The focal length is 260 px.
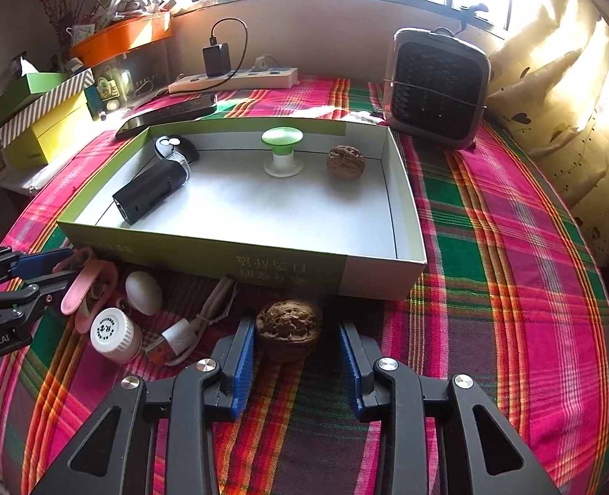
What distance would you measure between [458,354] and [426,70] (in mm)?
262

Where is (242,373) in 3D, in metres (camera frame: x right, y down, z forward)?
(-0.020, 0.042, 0.077)

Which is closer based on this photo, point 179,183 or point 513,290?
point 513,290

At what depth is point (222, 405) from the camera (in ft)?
0.20

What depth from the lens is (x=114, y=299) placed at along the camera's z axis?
0.432 feet

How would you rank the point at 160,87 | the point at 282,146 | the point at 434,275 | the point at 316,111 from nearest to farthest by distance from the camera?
1. the point at 434,275
2. the point at 282,146
3. the point at 316,111
4. the point at 160,87

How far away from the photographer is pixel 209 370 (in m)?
0.07

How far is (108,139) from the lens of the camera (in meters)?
0.30

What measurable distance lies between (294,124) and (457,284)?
17.9cm

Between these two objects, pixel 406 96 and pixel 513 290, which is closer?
pixel 513 290

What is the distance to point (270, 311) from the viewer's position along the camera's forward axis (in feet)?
0.36

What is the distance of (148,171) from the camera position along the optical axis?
0.17m

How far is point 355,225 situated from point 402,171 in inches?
1.90

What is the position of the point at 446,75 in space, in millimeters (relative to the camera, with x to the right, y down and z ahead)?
(150, -178, 195)

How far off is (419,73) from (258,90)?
0.27 meters

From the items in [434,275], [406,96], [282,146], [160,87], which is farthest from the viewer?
[160,87]

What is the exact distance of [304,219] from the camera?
0.17m

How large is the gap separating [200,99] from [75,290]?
34.4cm

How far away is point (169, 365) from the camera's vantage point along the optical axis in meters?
0.11

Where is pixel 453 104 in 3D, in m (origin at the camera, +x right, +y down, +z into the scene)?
(0.161, -0.152, 0.211)

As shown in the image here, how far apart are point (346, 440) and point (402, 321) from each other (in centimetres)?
6.8

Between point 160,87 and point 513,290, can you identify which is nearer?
point 513,290

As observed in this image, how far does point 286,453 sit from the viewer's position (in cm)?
8.7
